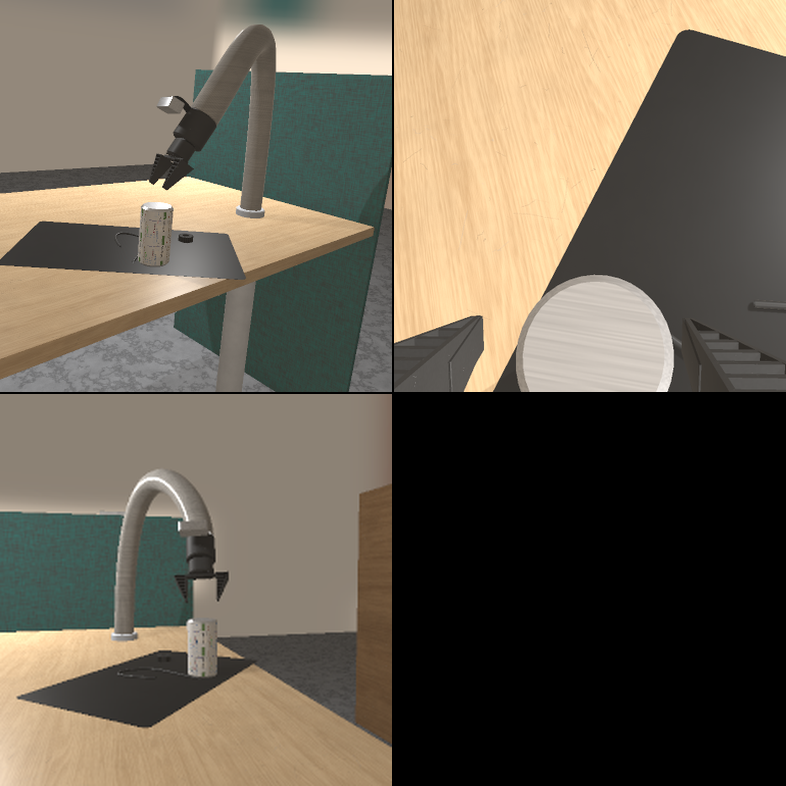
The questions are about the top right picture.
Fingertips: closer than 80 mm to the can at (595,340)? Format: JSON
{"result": true}

